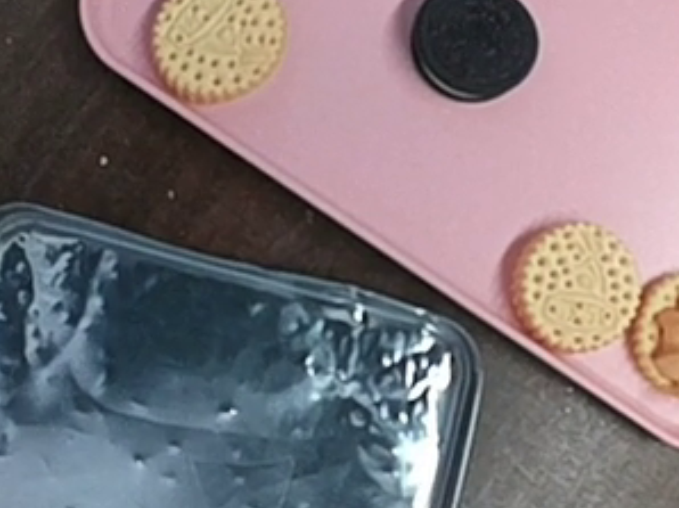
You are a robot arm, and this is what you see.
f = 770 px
Question: From where this photo was taken, how far away is the spot at pixel <568, 272>? (Unit: metres) Just the number.
Answer: 0.262

Question: Give me the direct distance from the spot at pixel <568, 272> to the spot at pixel <554, 187>. (Unit: metres) Just the number.
Answer: 0.033

Question: Measure the straight-line distance from the spot at pixel <167, 411> to the spot at pixel <17, 345>. (Unit: metres) Just the number.
Answer: 0.059

Question: Estimate depth: the spot at pixel <630, 144>. (Unit: metres) Just the number.
Answer: 0.279

Question: Please tell me the depth of the spot at pixel <167, 411> as seen from the camera. (Unit: metres) Just the number.
Answer: 0.256

Question: the depth at the spot at pixel <616, 226>? (Unit: metres) Just the number.
Answer: 0.275

